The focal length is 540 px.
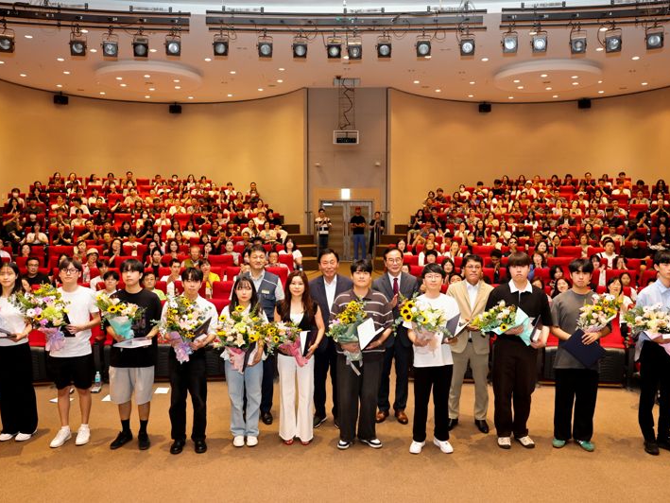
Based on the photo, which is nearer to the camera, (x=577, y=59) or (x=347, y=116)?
(x=577, y=59)

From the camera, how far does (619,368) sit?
592 centimetres

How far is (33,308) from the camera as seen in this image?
418 centimetres

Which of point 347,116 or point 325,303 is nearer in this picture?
point 325,303

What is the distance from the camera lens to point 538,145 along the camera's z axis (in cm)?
1875

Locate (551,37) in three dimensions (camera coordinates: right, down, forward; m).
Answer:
(4.80, -4.74, 11.97)

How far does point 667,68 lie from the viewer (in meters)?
14.4

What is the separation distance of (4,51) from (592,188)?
1511cm

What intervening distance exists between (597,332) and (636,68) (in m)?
13.1

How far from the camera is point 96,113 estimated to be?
1817 cm

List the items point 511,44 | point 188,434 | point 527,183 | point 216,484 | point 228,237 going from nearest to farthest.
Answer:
1. point 216,484
2. point 188,434
3. point 511,44
4. point 228,237
5. point 527,183

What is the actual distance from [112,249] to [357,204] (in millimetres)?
9004

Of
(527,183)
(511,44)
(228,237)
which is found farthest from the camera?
(527,183)

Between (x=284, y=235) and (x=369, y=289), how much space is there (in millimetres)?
9056

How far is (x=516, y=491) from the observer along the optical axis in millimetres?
3632

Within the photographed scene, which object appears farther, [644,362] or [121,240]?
[121,240]

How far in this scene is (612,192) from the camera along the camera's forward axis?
1598 cm

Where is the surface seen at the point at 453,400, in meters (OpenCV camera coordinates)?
(1.05, 1.32, 4.80)

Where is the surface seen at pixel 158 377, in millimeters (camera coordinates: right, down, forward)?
(-2006, 1432, 6120)

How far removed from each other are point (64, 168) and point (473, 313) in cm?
1676

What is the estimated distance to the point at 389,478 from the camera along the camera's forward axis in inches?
150

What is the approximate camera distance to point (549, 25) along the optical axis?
10.5 meters

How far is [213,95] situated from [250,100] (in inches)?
54.6
